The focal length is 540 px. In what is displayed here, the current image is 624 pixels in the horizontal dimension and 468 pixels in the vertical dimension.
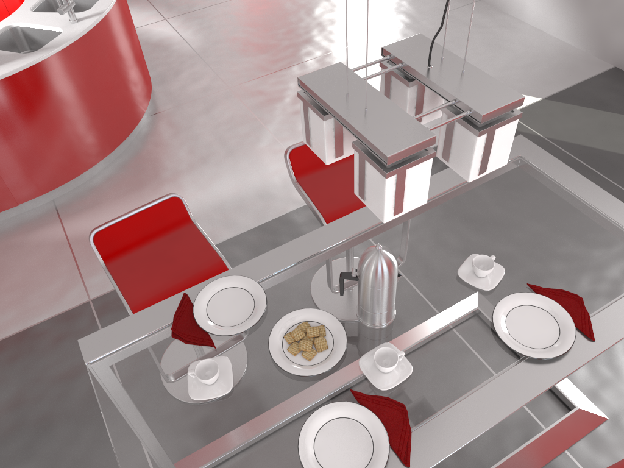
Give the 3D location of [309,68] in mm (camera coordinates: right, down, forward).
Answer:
(-17, -1355, 4426)

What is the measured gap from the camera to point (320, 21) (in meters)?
5.00

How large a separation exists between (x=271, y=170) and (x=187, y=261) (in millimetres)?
1602

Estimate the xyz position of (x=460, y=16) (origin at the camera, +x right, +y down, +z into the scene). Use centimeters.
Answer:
(134, -197, 489)

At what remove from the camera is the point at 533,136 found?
365 centimetres

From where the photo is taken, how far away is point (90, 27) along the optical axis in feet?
10.5

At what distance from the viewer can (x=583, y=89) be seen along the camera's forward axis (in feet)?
13.1

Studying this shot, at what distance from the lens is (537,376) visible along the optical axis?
4.52 feet

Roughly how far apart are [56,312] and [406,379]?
217 centimetres

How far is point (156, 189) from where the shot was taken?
11.5 feet

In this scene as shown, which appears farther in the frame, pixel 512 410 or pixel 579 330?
pixel 579 330

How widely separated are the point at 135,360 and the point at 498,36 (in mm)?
4256

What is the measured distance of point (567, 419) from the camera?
2.26 m

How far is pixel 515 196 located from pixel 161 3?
15.8 feet

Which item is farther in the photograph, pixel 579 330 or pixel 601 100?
pixel 601 100

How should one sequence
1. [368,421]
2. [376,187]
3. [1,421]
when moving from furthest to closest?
[1,421] → [368,421] → [376,187]

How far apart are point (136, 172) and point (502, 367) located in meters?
2.89

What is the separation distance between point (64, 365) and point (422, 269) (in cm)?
191

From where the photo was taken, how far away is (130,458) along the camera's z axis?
4.25 ft

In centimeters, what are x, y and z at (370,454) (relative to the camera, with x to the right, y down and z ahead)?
(14, 52, 127)

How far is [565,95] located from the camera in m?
3.94

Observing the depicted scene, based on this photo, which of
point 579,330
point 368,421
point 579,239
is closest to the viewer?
point 368,421

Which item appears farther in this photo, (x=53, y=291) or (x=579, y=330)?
(x=53, y=291)
